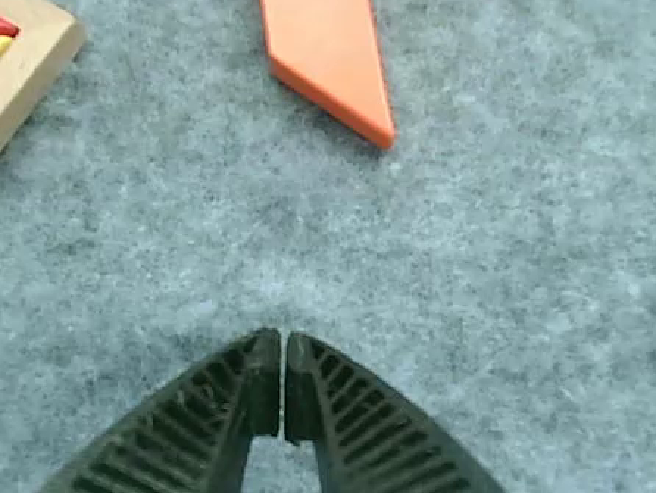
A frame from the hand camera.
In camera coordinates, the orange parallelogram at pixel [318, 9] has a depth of 15 cm.
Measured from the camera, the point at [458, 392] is 14 cm away.
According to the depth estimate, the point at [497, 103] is 16 cm from the camera.
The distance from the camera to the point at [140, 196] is 15 cm.
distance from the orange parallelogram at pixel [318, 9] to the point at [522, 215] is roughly 7 cm
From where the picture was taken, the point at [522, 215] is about 15 cm away.
